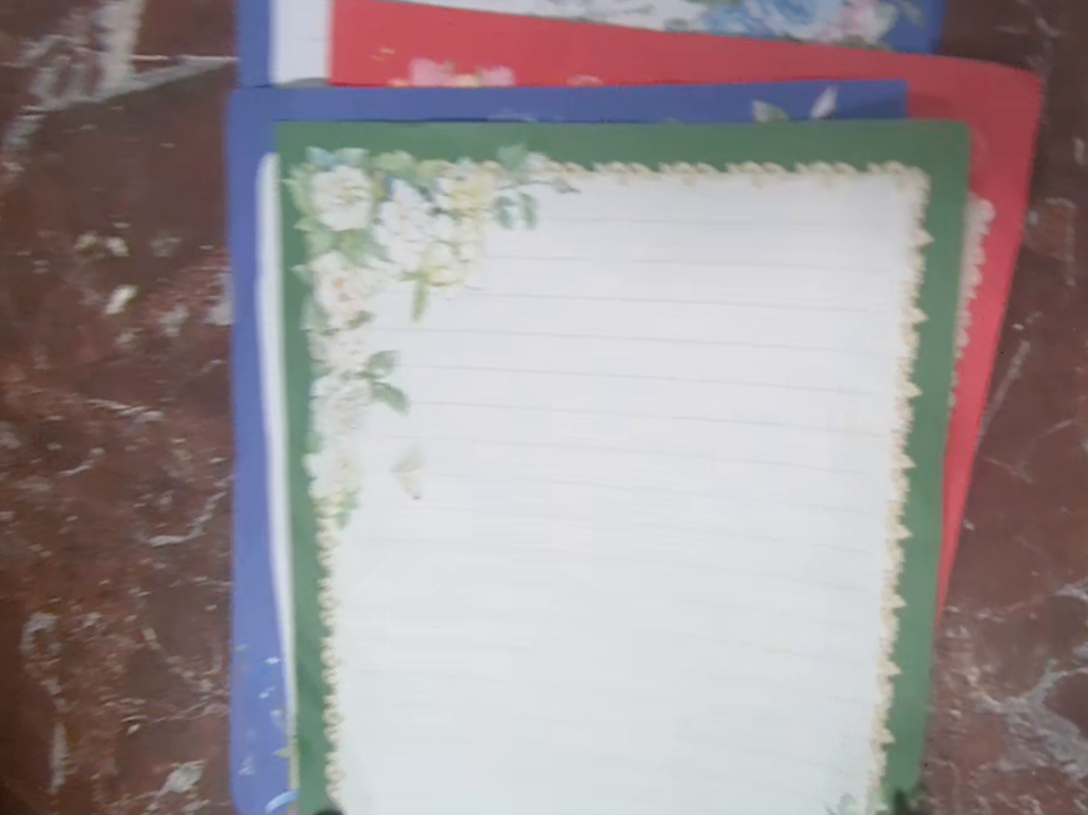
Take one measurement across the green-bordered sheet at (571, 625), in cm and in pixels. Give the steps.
Actual size ≈ 17.0 cm
Edge pixels: (295, 625), (931, 625)
Size in the image = 931 - 295 = 636 px
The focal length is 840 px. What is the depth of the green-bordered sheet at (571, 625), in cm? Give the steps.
Distance from the camera = focal length · actual size / size in the image = 840 · 17.0 / 636 = 22.5 cm
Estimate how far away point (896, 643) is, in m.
0.207
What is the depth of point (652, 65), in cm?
20.2
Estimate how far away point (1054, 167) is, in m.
0.192
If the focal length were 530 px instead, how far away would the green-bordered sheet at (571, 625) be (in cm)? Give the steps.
Distance from the camera = focal length · actual size / size in the image = 530 · 17.0 / 636 = 14.2 cm
